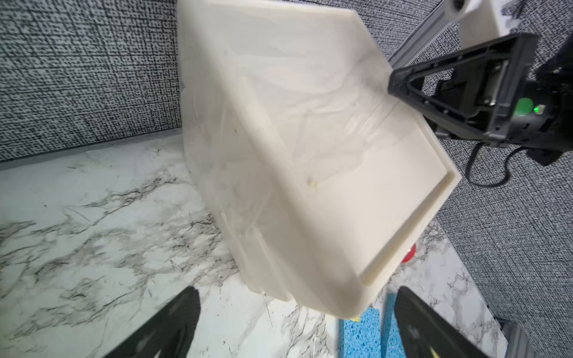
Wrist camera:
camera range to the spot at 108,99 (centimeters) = 23
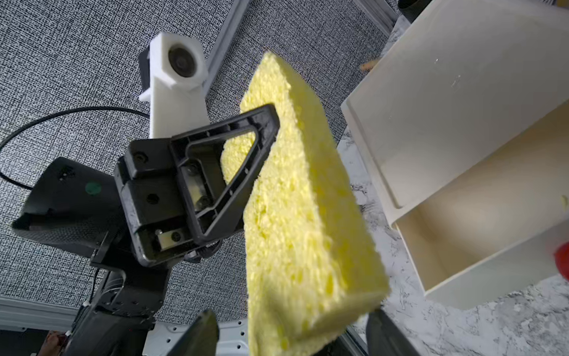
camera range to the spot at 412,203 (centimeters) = 22
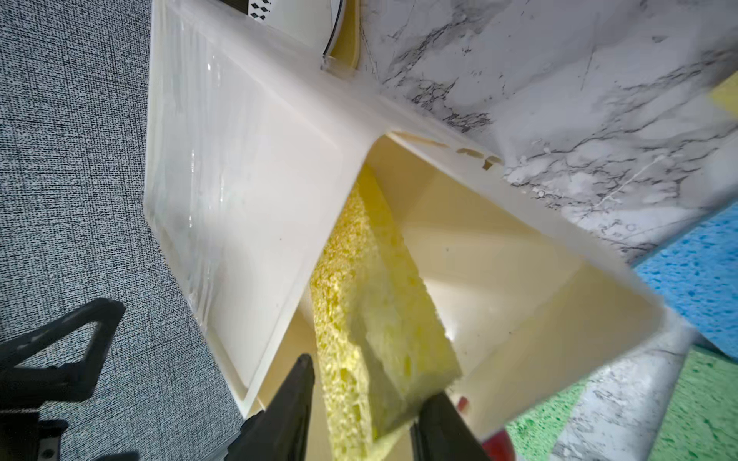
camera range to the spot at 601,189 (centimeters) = 21
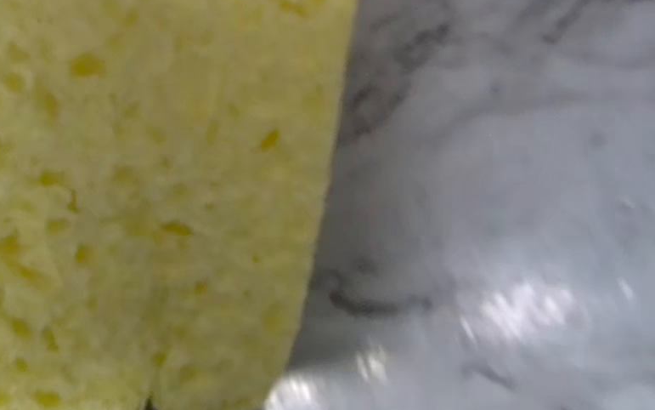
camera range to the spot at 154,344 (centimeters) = 9
